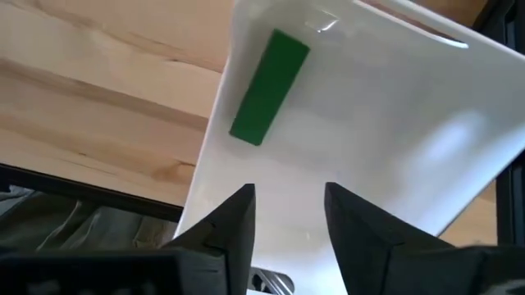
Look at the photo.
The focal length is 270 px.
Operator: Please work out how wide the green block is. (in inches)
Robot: Roughly 1 inch
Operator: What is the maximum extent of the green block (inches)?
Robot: Roughly 3 inches
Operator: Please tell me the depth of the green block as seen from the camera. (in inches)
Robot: Roughly 7 inches
